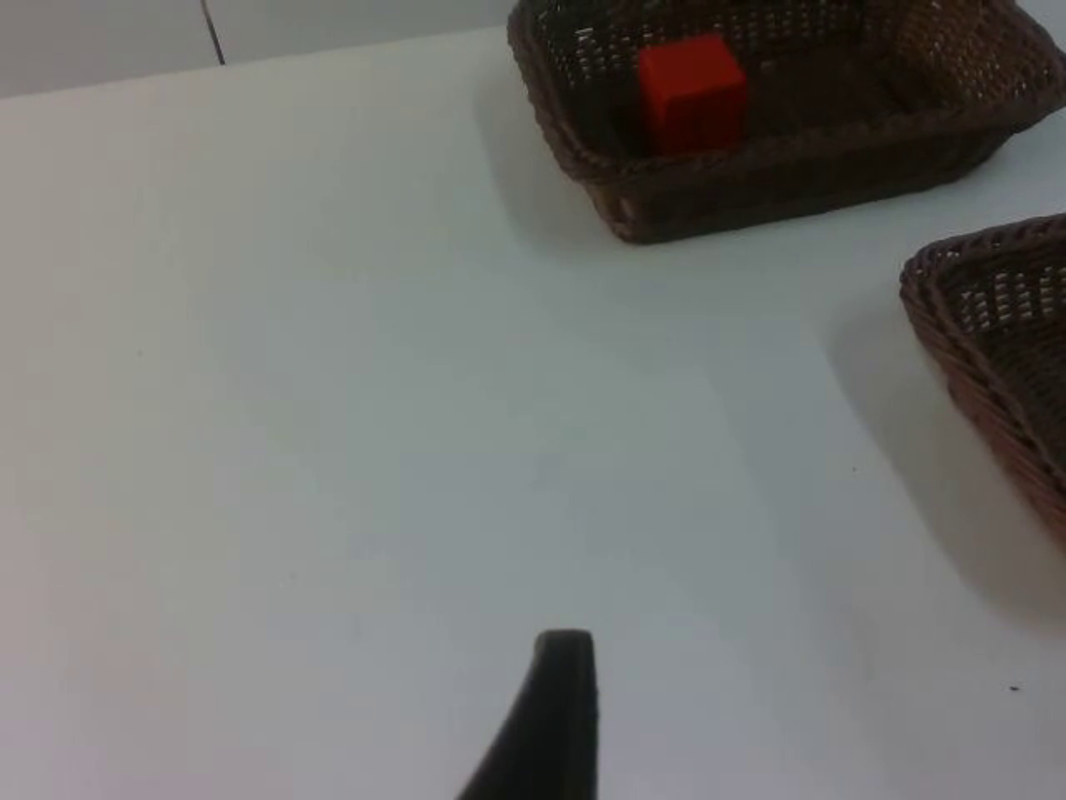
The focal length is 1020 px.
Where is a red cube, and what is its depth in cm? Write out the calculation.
Pixel: (693, 84)
Opposite edges: (644, 103), (746, 87)
Apparent size = √((746 − 644)² + (103 − 87)²) = 103 px
Physical size ≈ 5.7 cm
Depth = focal length × physical size / apparent size = 1020 × 5.7 / 103 = 56.4 cm
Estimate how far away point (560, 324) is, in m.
0.553
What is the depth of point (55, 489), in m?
0.498
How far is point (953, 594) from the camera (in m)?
0.439
